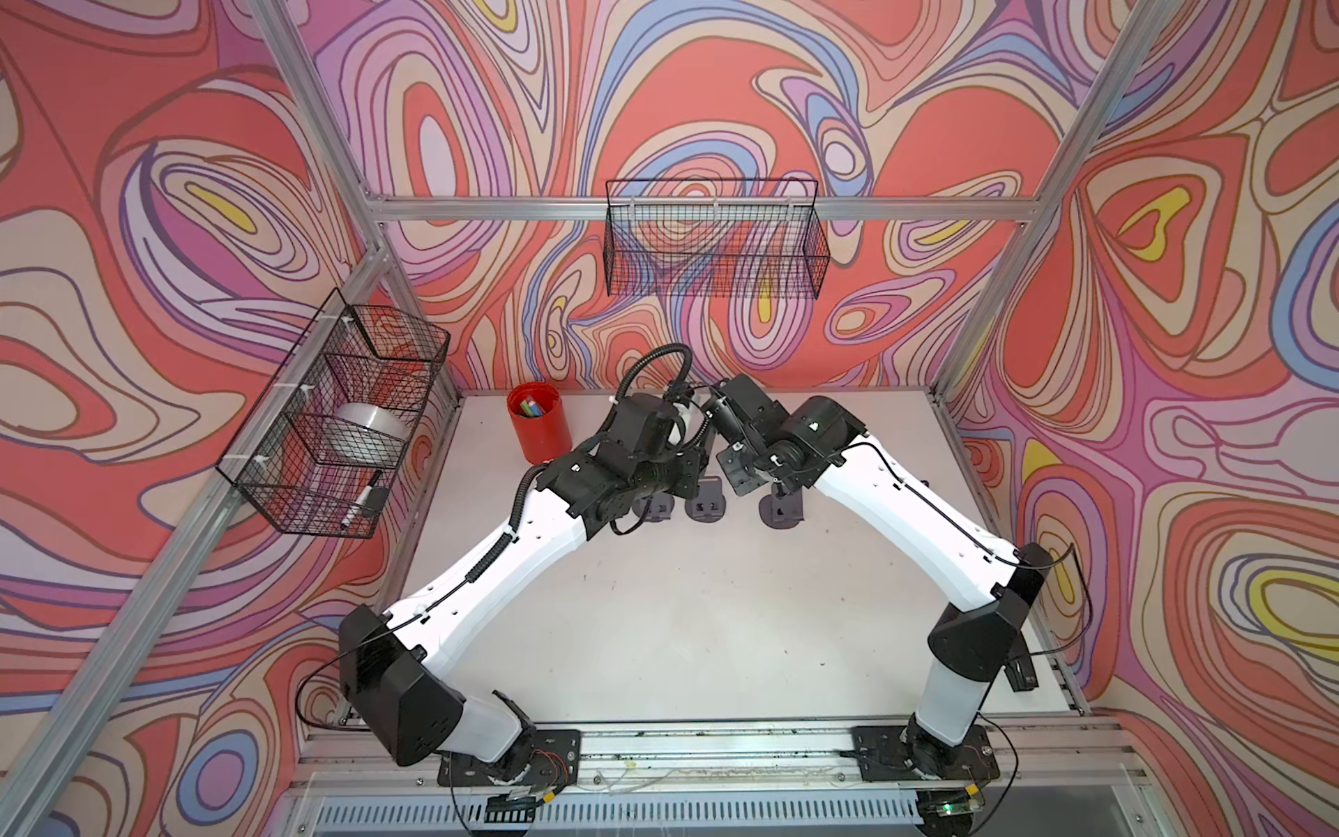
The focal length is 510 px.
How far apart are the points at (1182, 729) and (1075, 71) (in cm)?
94.9
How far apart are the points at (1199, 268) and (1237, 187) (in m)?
0.091
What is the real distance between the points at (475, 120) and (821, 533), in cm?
93.7
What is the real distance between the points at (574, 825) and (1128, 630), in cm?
84.6
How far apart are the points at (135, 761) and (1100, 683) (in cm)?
126.8
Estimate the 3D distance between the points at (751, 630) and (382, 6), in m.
1.085
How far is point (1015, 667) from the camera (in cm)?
80.2
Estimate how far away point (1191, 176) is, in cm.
65.4
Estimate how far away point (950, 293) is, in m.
1.071
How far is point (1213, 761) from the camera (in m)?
0.642
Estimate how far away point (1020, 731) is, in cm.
78.8
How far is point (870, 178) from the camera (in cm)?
90.5
